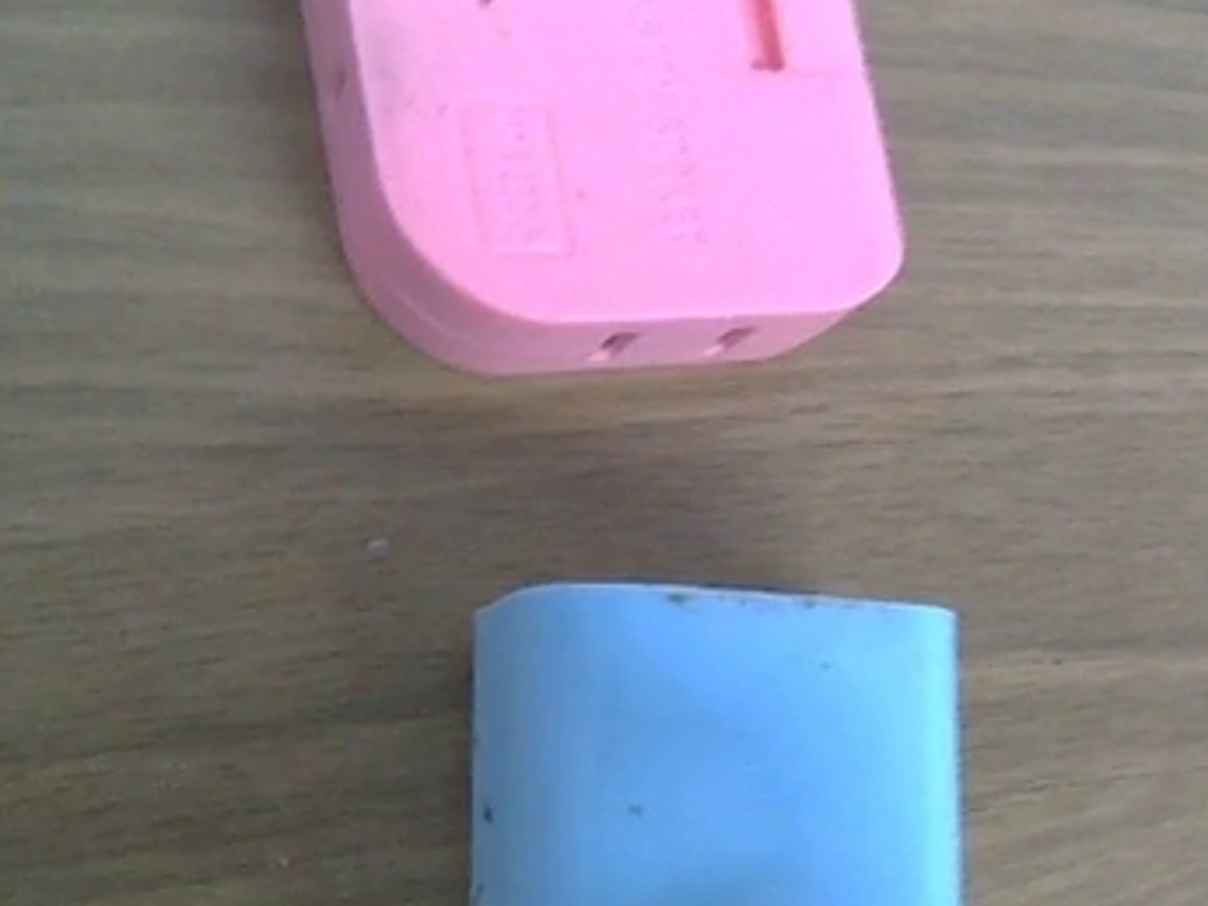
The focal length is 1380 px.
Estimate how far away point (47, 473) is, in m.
0.118
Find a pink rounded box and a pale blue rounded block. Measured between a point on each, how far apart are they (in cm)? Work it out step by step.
Pink rounded box: pixel (600, 103), depth ~ 12.7 cm
Pale blue rounded block: pixel (716, 774), depth ~ 11.0 cm
Gap across the image ~ 6.2 cm
Depth gap = 12.7 - 11.0 = 1.7 cm
Distance = sqrt(gap across the image**2 + depth gap**2) = sqrt(6.2**2 + 1.7**2) = 6.4 cm
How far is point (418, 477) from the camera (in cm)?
13.2
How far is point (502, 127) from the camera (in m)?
0.122
